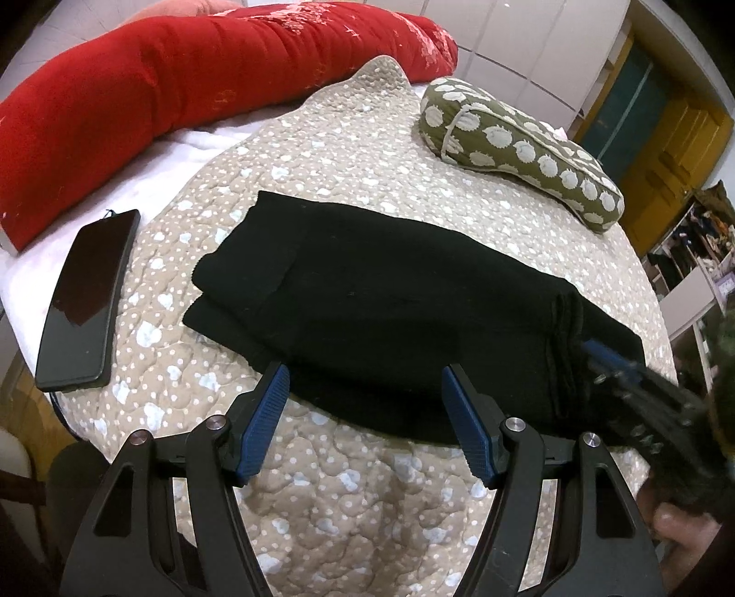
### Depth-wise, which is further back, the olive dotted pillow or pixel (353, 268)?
The olive dotted pillow

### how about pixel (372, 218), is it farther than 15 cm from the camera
Yes

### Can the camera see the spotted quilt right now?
Yes

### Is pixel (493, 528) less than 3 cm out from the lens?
No

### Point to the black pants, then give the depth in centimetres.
(390, 298), 16.7 cm

